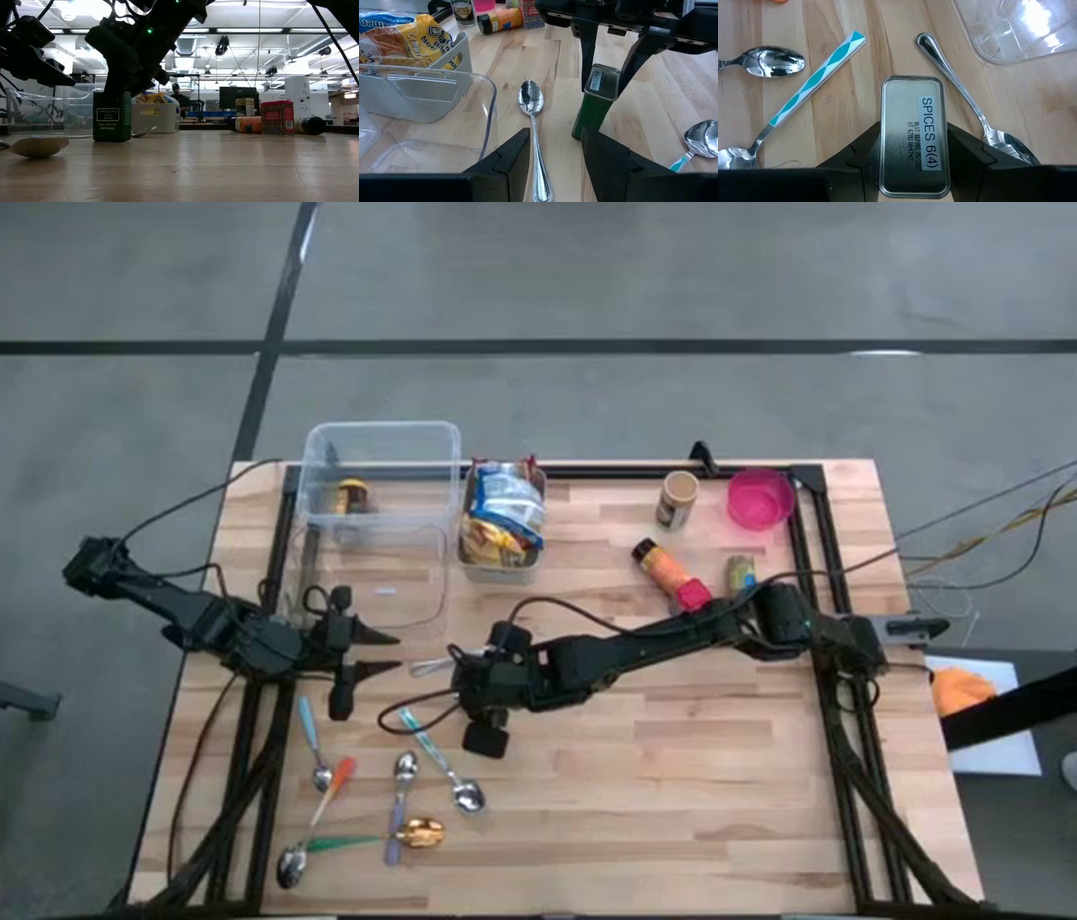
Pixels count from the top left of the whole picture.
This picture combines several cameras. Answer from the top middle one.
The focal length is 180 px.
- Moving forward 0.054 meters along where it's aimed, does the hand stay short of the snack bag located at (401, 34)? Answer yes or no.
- Yes
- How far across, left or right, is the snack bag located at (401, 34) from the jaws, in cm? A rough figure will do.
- Maybe 18 centimeters to the left.
